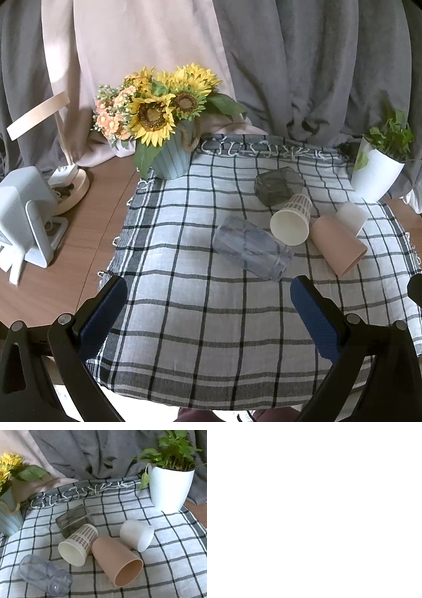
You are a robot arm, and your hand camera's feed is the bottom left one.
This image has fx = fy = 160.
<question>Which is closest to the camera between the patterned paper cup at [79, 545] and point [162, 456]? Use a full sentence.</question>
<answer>The nearer to the camera, of the patterned paper cup at [79, 545] and point [162, 456], is the patterned paper cup at [79, 545].</answer>
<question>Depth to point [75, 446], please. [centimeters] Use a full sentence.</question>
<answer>Point [75, 446] lies at roughly 48.8 centimeters from the camera.</answer>
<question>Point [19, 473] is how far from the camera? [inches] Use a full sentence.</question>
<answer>In camera coordinates, point [19, 473] has a depth of 18.4 inches.</answer>
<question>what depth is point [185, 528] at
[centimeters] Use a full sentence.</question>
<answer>Point [185, 528] has a depth from the camera of 41.4 centimeters.</answer>
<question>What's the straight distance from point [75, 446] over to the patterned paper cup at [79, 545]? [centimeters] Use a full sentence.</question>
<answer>Going straight from point [75, 446] to the patterned paper cup at [79, 545] covers 33.9 centimeters.</answer>
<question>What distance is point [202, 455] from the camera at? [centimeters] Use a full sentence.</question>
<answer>The camera sees point [202, 455] at a depth of 41.8 centimeters.</answer>
